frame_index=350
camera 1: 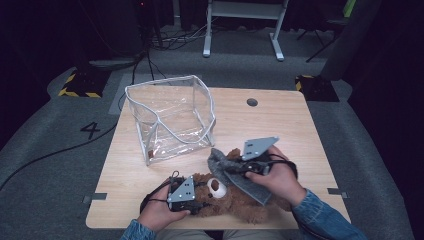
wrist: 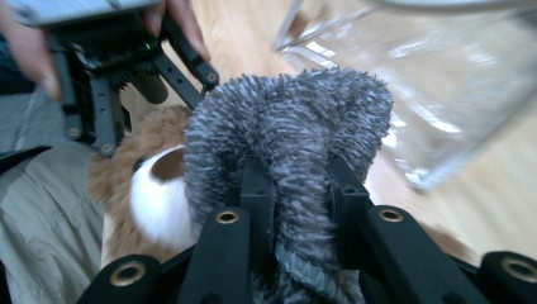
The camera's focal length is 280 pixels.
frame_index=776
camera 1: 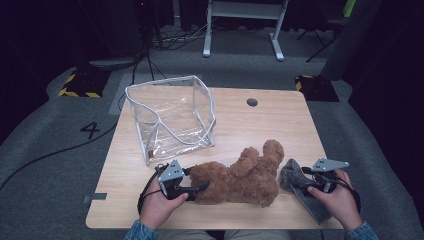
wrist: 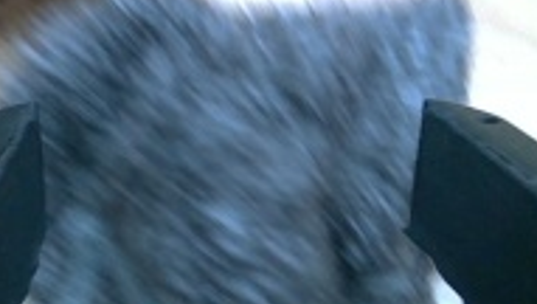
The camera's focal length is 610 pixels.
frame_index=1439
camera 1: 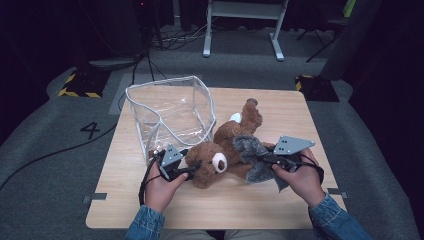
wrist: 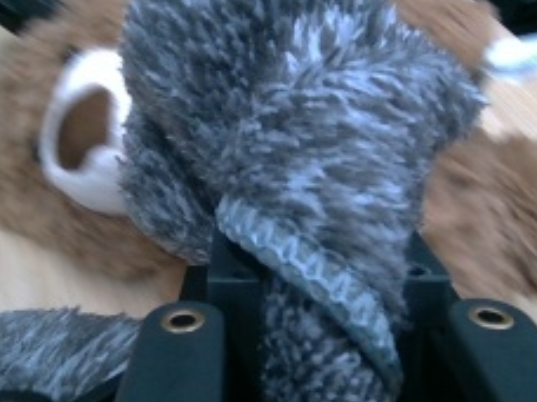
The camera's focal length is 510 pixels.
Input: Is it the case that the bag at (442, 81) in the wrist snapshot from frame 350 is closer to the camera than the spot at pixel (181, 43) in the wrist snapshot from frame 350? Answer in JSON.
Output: {"value": false}
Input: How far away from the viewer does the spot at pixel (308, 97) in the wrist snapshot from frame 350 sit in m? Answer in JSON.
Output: {"value_m": 0.097}
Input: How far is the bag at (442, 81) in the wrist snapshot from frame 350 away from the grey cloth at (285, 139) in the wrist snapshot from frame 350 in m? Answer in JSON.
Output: {"value_m": 0.352}
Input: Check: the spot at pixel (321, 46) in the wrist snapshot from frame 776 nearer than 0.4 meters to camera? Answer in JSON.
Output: {"value": true}
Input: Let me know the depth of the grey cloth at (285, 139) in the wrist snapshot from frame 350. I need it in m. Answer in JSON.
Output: {"value_m": 0.090}
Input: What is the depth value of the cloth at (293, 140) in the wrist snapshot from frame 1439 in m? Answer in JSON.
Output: {"value_m": 0.080}
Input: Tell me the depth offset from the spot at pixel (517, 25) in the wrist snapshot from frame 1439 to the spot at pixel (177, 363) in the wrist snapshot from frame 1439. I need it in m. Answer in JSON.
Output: {"value_m": -1.601}
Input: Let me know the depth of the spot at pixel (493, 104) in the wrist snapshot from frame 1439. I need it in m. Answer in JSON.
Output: {"value_m": 0.417}
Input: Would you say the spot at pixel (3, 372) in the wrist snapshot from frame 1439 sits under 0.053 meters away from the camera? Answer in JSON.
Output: {"value": false}
